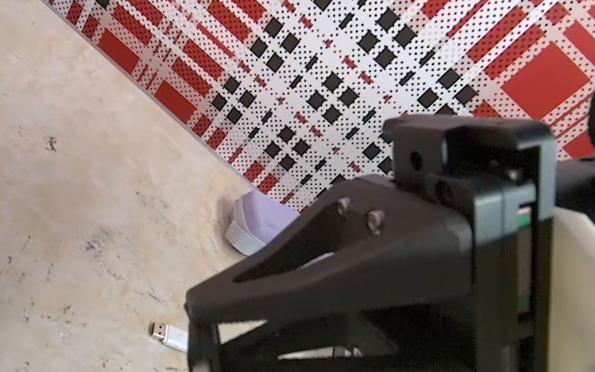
depth from camera for the spot at (x=305, y=303)
I need it in inches. Tell me briefly.
About 5.3 inches from the camera.

Camera distance of the spot at (x=214, y=164)? I need it in inches. Tell me briefly.
I'd estimate 25.6 inches.

Estimate depth: the spot at (x=5, y=16). I need it in inches. Tell me briefly.
It's 20.7 inches away.

Does the camera see the spot at (x=111, y=157) at a greater distance than the spot at (x=79, y=346)?
yes

What's the camera's distance to the spot at (x=563, y=193)? I need it in inches. Tell me briefly.
Maybe 6.7 inches.

